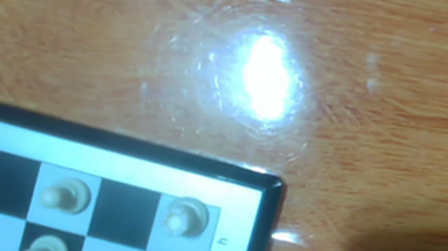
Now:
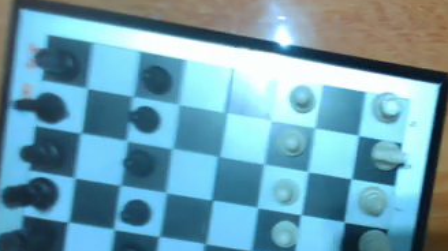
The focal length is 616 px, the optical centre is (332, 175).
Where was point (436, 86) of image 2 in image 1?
[258, 193]
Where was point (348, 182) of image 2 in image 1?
out of view
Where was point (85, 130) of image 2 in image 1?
out of view
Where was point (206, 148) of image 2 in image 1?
out of view
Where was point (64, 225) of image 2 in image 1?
out of view
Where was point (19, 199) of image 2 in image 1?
out of view
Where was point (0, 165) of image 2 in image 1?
out of view
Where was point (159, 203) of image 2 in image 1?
out of view
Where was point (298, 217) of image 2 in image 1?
out of view
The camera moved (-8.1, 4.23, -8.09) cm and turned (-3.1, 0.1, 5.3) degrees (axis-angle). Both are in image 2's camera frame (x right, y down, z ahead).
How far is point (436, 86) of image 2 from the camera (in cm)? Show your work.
Match in image 1: (258, 193)
Lens distortion: small
With the camera's turn undone = (258, 193) rotated by (3.1, -0.1, -5.3) degrees = (257, 167)
Parallax in x = 257 − 436 = -179 px
Pixels from centre = 257 − 332 = -75 px
Depth = (focal length × move right − pixels from centre × move ahead) ÷ parallax = (616 × (-8.1) − (-75) × (-8.09)) ÷ (-179) = (-4989.6 − 606.75) ÷ (-179) = -5596.35 ÷ (-179) = 31.3 cm
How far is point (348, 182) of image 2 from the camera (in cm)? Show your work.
Match in image 1: out of view, so can't triangulate
Depth ≈ 31.5 cm
